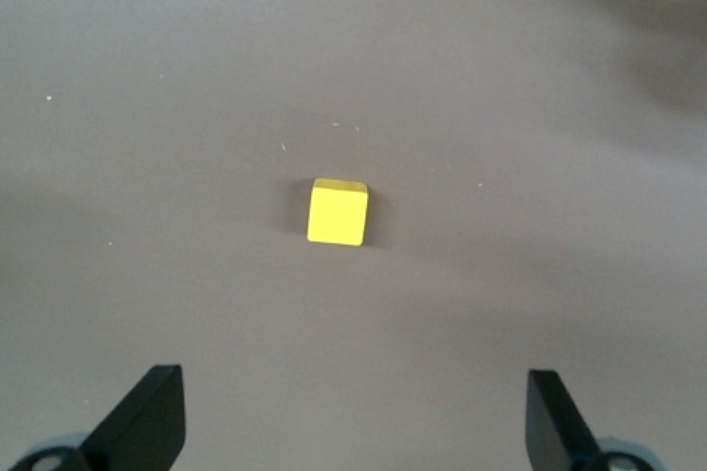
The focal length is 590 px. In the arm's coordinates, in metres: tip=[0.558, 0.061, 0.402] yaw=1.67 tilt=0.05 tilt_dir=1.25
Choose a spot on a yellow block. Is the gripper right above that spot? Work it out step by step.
Yellow block: pixel (340, 203)
Spot straight below the gripper: (366, 176)
Gap right in the image ≈ -0.023 m
Gap up in the image ≈ -0.017 m
Image right, in the arm's axes = (cos(yaw), sin(yaw)) = (cos(1.67), sin(1.67)) = (-0.099, 0.995)
Image up, in the arm's axes = (-sin(yaw), cos(yaw)) = (-0.995, -0.099)
Move = gap right × image right + gap up × image up = -0.023 × (-0.099, 0.995) + (-0.017) × (-0.995, -0.099) = (0.019, -0.021) m
New position = tip + move = (0.558, 0.061) + (0.019, -0.021) = (0.577, 0.040) m
Length of the move = √(0.019² + (-0.021)²) = 0.028 m
Lined up (within 0.02 m)? 0.028 ≥ 0.02, so no
